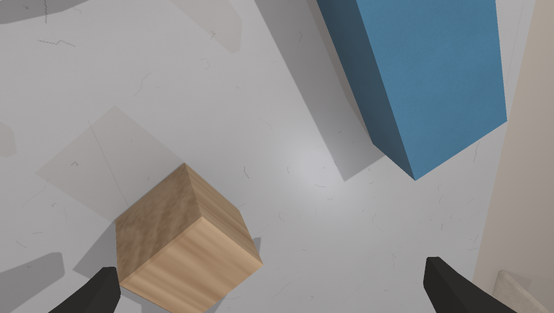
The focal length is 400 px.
nearer the camera, the surface at [266, 231] or the cube at [183, 245] = The cube at [183, 245]
the block at [421, 74] camera depth = 15.4cm
the surface at [19, 208] → the cube at [183, 245] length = 7.3cm
the block at [421, 74] to the surface at [193, 32] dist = 8.8cm
